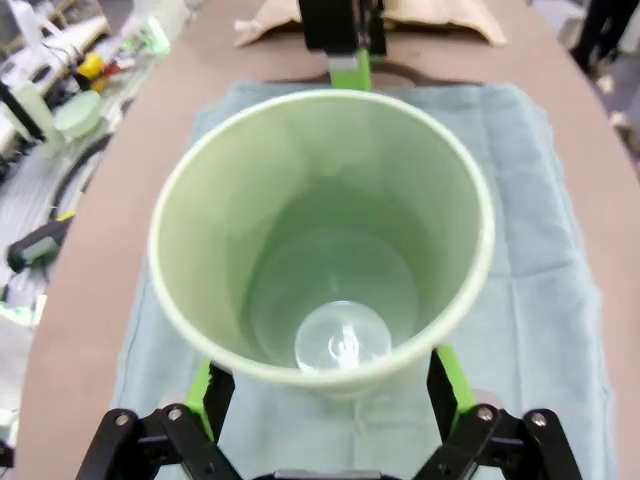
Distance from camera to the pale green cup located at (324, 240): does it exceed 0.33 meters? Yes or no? No
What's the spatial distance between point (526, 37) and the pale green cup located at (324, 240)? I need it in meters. 0.499 meters
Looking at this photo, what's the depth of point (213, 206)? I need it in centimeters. 11.4 centimeters
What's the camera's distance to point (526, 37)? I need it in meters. 0.403 meters
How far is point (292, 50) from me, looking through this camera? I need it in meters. 0.408 meters
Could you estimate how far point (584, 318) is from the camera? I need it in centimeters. 19.3 centimeters
